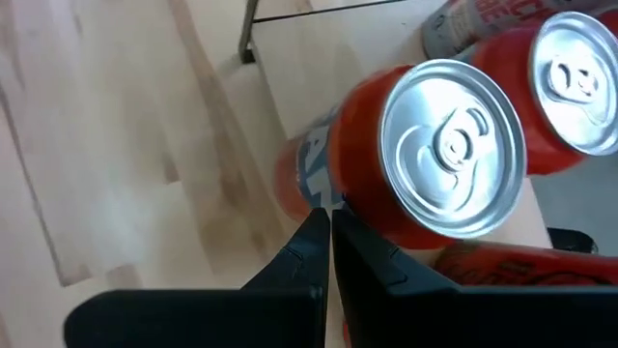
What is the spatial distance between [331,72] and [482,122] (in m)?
0.137

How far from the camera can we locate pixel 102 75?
0.711 ft

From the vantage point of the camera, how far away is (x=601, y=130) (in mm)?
116

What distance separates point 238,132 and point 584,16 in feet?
0.663

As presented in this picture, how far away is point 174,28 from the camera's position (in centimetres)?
23.4

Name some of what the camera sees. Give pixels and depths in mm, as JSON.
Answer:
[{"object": "red-orange Fanta can", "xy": [425, 156], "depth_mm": 93}]

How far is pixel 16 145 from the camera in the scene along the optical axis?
0.198m

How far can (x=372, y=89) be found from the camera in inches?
3.80

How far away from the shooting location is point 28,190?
0.197m

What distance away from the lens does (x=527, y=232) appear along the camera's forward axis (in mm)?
260

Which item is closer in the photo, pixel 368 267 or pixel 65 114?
pixel 368 267

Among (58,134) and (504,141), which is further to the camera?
(58,134)

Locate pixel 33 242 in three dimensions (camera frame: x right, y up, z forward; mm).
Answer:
(-172, -44, 196)

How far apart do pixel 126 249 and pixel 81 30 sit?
6.08 inches

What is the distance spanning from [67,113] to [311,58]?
0.552ft

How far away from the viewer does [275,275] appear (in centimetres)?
6.3

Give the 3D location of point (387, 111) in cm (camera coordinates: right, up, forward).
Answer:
(2.3, 1.7, 8.9)

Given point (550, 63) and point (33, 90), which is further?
point (33, 90)
